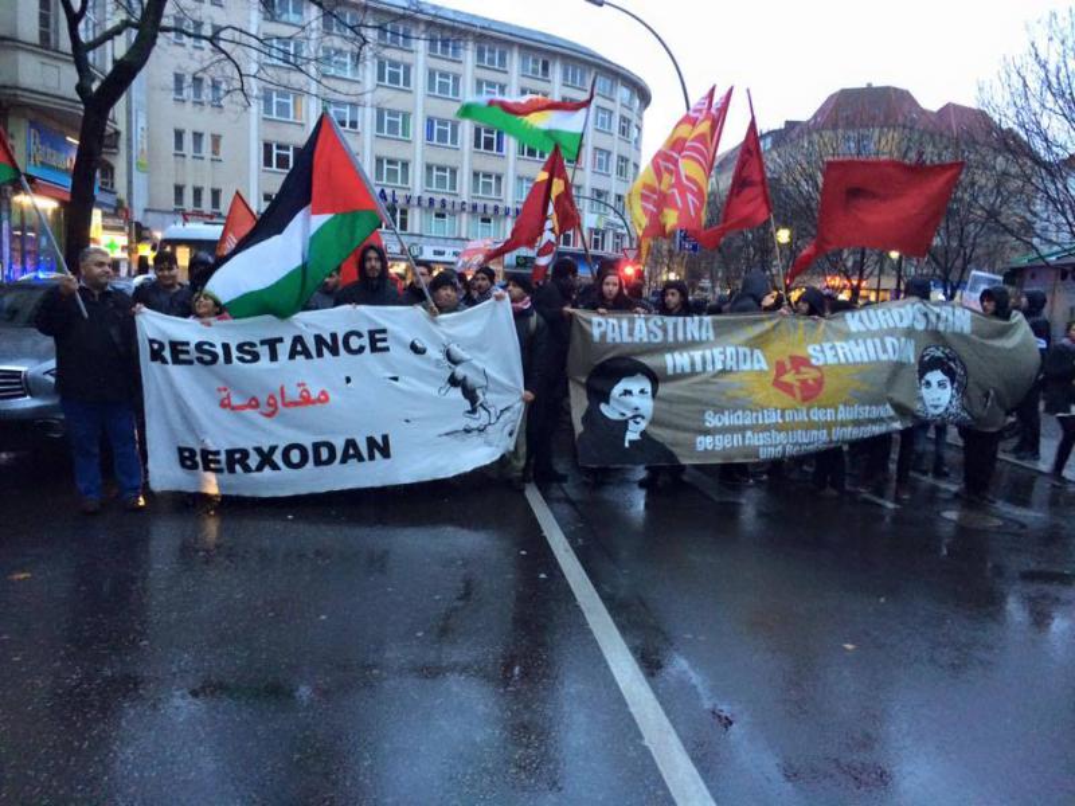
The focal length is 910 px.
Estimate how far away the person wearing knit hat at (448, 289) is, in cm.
797.7
